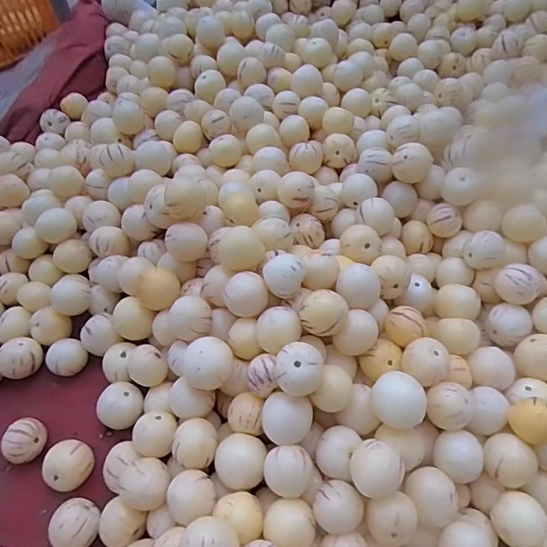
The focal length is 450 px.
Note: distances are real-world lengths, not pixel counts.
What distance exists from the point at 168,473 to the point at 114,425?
0.099 meters

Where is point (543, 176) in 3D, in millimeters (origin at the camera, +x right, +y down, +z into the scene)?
(387, -138, 649)

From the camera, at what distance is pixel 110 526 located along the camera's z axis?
1.474 ft

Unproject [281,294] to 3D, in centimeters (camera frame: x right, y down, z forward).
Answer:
(0.8, 2.2, 48.7)

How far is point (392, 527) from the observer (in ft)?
1.339

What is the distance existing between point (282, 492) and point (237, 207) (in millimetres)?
321

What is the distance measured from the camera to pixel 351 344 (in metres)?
0.488

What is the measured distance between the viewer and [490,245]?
55.2 centimetres

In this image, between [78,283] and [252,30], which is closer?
[78,283]

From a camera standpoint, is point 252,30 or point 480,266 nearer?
point 480,266

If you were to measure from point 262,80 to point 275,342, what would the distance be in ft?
1.583

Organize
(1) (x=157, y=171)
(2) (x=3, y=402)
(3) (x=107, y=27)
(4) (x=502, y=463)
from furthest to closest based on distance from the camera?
(3) (x=107, y=27)
(1) (x=157, y=171)
(2) (x=3, y=402)
(4) (x=502, y=463)

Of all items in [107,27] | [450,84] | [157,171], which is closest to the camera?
[157,171]

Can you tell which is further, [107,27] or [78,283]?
[107,27]

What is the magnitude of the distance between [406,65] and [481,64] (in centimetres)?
15.3

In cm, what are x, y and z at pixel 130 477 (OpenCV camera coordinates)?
(-14.2, 20.3, 45.2)

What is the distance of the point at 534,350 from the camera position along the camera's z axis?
50.1 centimetres

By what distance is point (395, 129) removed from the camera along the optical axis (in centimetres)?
64.7

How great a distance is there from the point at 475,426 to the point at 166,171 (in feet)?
1.694

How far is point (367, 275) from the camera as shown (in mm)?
497

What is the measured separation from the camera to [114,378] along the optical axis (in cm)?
54.6

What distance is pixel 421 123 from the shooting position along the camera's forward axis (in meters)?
0.638

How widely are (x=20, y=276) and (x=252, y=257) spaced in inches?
13.60
